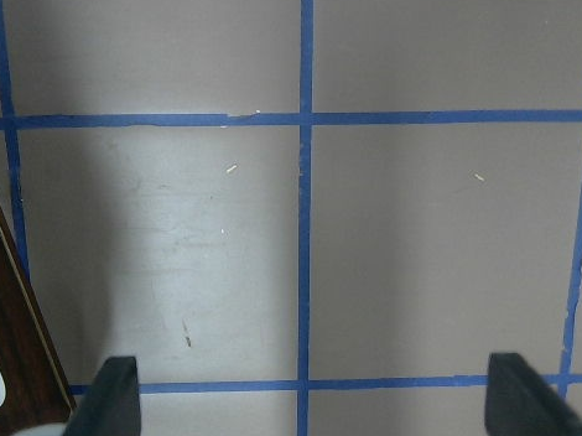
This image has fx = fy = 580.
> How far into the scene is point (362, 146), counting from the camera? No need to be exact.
48 cm
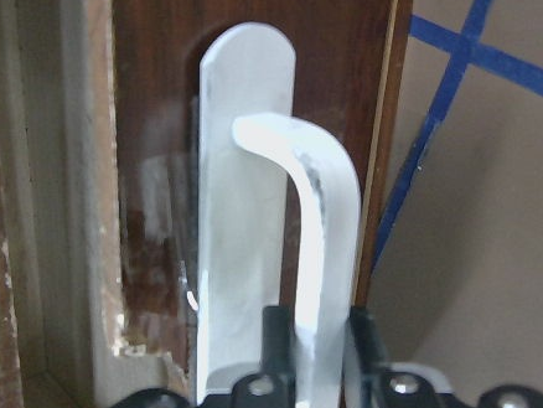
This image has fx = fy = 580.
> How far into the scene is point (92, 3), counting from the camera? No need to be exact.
11 cm
